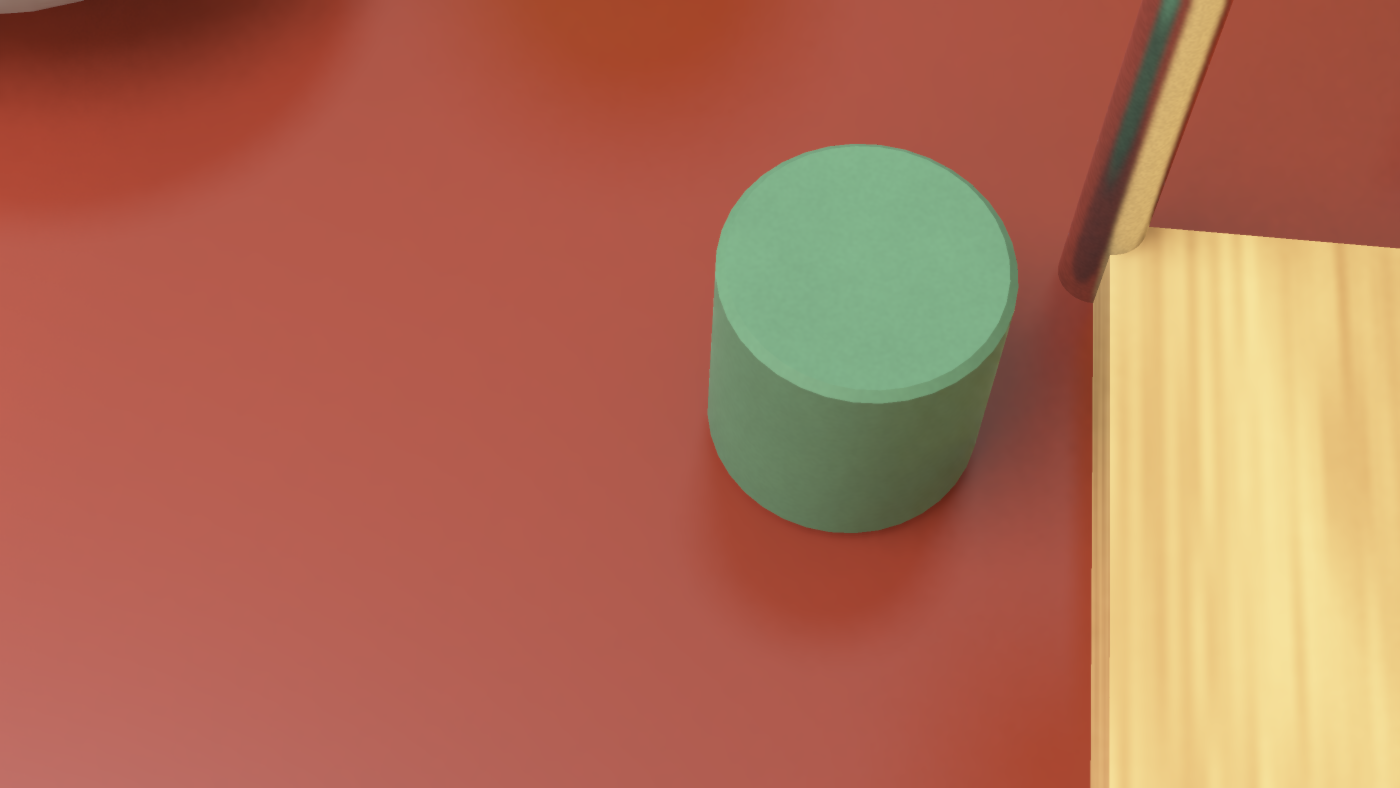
[INFO] range offset the spot at 335,276 behind the spot at 987,335 (cm): 4.9
[INFO] the spot at 1295,327 camera range (cm): 31.0
[INFO] 3D dist the spot at 335,276 to the cylinder at 856,334 (cm): 8.9
